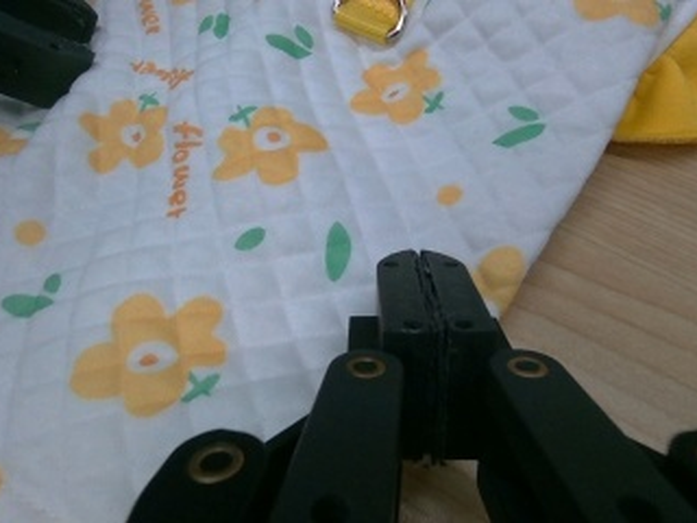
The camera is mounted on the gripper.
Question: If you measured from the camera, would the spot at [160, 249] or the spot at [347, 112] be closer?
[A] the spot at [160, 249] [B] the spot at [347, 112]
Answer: [A]

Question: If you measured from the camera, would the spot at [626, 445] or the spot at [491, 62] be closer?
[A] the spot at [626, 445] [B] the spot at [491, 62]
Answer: [A]

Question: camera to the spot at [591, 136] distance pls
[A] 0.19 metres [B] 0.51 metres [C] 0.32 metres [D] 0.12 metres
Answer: [D]

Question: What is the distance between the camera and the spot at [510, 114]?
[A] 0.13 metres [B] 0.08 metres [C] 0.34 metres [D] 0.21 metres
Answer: [A]

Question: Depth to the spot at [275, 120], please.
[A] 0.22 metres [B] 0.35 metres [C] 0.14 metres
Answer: [C]

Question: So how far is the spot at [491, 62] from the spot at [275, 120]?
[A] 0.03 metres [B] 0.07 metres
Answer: [B]

